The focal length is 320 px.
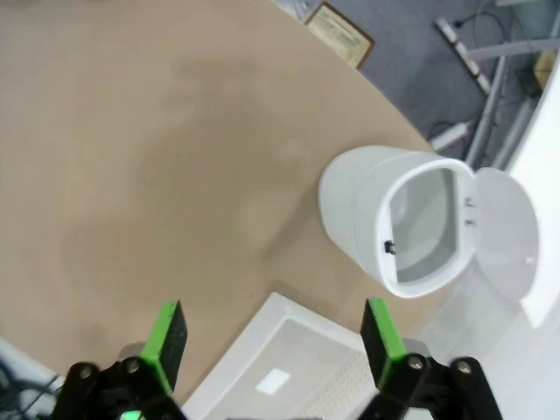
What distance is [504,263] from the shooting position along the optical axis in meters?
0.235

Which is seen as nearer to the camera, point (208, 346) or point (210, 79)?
point (210, 79)

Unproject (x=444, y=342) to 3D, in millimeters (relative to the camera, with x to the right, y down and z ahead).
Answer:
(789, 593, 1309)

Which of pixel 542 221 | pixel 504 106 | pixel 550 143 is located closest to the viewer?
pixel 550 143

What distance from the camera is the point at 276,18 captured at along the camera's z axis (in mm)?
305

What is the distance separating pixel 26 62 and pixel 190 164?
238 mm

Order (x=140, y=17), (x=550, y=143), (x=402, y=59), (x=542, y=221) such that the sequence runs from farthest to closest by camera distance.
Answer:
(x=402, y=59) → (x=542, y=221) → (x=550, y=143) → (x=140, y=17)

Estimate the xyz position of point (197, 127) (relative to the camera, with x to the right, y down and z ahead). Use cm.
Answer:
(-8.8, -9.8, 32.2)

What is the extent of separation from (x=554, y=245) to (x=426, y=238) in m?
0.583

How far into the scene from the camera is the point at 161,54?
0.287 metres

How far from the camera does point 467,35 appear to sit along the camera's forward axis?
4.303 feet

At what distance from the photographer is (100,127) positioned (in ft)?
0.962

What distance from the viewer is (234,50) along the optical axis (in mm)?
306

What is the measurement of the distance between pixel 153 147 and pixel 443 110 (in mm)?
1516

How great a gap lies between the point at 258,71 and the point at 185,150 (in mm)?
117

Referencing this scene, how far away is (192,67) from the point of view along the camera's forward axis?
0.987 feet

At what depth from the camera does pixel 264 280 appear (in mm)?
398

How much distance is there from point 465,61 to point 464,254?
5.103ft

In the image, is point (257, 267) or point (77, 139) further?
point (257, 267)

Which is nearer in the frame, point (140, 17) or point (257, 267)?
point (140, 17)

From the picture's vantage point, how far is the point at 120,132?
301mm

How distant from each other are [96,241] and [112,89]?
0.172m

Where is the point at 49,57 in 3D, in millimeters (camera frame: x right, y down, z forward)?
(-253, -178, 250)
